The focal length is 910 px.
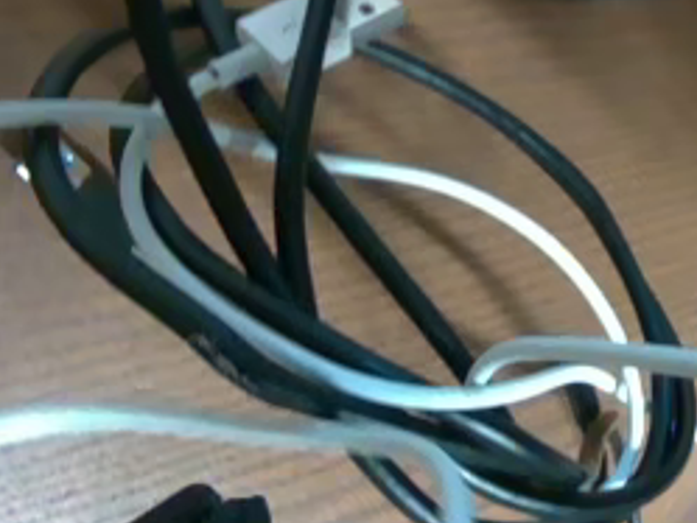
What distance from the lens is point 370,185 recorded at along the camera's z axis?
259mm

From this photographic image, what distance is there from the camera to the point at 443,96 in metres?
0.269

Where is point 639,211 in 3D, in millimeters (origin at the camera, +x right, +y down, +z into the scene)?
(100, -17, 302)

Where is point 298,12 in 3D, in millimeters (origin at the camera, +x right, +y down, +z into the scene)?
(-12, -61, 230)

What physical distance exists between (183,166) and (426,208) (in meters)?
0.069

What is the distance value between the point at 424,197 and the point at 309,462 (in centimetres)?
7.9

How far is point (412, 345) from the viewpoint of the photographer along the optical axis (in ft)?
0.866

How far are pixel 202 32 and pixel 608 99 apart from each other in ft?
0.444

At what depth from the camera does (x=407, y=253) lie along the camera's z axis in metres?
0.262

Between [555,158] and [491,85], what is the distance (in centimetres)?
3.0

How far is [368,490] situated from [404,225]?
7.4 cm

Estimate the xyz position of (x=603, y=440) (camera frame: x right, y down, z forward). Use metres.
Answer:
(0.083, 0.059, 0.290)

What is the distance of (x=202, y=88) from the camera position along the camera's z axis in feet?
0.764

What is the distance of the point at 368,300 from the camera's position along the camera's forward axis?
257mm

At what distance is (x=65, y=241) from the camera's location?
0.224m

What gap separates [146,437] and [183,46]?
9.5cm

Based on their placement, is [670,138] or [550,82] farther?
[670,138]

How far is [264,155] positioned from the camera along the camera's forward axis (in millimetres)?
245

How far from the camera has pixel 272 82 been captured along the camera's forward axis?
0.238 meters
